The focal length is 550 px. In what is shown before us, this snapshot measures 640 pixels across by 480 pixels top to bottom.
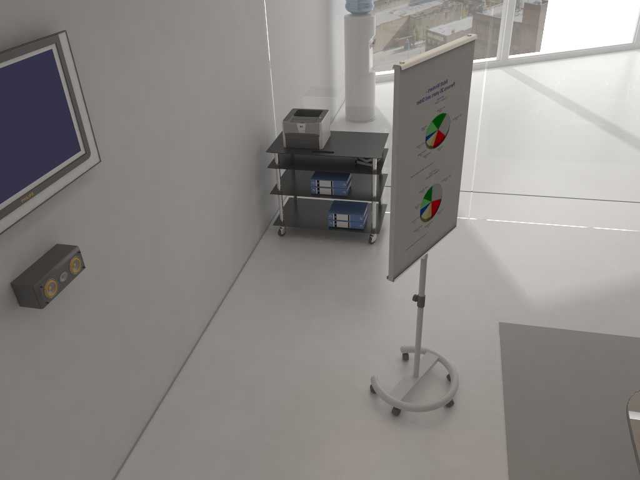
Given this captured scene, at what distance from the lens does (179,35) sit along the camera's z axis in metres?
3.34

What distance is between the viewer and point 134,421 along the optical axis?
321 centimetres

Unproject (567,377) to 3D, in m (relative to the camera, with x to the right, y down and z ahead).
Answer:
(1.58, 0.88, 3.54)

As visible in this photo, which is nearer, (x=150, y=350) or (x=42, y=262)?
(x=42, y=262)

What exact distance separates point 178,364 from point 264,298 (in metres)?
0.92

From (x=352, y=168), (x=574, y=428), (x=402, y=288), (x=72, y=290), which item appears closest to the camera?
(x=72, y=290)

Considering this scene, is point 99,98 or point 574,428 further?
point 574,428

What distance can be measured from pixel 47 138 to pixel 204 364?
201 cm

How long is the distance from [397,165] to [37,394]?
186 cm

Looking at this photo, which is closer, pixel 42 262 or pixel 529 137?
pixel 42 262

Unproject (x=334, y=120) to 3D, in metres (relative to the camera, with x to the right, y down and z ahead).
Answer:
(0.14, -1.10, 5.11)

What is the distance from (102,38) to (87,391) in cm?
172

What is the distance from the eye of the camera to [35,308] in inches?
87.9

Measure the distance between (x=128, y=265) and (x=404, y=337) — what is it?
196 centimetres

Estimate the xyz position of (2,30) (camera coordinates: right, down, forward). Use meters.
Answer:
(-1.17, -0.78, 2.05)

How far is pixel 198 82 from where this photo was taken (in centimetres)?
365

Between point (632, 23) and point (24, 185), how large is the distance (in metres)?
4.28

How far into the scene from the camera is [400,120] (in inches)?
92.3

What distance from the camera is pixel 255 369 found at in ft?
12.2

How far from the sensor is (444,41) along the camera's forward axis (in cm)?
454

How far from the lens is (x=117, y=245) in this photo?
289 centimetres

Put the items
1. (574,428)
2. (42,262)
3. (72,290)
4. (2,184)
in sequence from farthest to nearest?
(574,428), (72,290), (42,262), (2,184)

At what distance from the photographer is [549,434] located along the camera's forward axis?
317 cm
